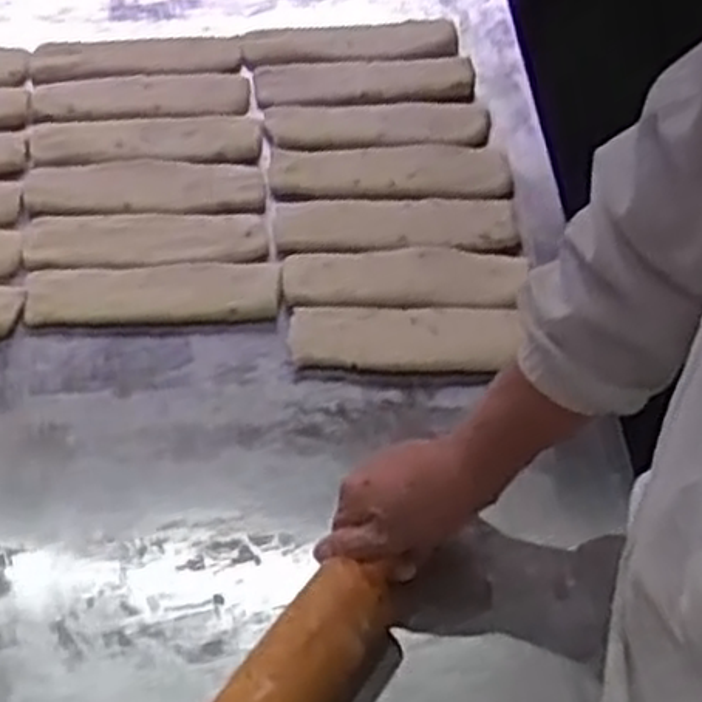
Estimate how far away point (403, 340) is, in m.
0.824
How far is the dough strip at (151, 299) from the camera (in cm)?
87.3
